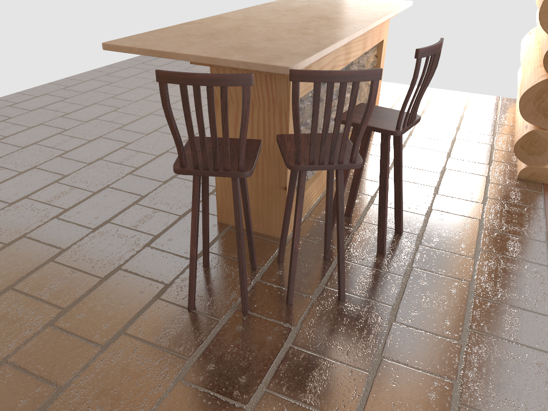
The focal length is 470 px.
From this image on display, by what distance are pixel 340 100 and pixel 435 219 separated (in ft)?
5.92

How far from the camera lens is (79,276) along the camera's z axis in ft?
9.40

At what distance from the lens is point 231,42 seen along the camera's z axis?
9.22 feet

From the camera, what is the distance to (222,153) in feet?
7.82

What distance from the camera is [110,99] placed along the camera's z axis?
19.4 feet

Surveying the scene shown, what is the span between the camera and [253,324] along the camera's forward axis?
2.54m

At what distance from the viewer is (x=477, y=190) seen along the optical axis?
3942mm

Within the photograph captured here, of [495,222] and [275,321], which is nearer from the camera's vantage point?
[275,321]

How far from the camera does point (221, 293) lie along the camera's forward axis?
2.75 m

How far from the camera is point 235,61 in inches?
95.4

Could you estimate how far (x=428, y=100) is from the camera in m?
6.11

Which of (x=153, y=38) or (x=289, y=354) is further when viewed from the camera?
(x=153, y=38)

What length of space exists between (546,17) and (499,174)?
133 cm

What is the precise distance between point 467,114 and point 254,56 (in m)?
3.99

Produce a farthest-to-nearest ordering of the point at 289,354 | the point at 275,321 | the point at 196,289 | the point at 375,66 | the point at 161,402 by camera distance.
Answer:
the point at 375,66, the point at 196,289, the point at 275,321, the point at 289,354, the point at 161,402

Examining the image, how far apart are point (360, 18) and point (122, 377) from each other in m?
3.07

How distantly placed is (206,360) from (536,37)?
5.19 metres

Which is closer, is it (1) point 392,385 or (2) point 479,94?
(1) point 392,385

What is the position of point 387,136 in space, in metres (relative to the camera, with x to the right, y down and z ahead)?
(0.67, -0.41, 2.83)

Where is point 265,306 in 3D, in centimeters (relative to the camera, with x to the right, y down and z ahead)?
(-5, 57, 267)

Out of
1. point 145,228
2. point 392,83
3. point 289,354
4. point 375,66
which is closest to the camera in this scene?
point 289,354

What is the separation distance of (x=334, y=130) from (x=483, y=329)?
1.36 meters

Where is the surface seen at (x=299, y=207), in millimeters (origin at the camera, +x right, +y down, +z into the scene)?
(135, 13, 2467)
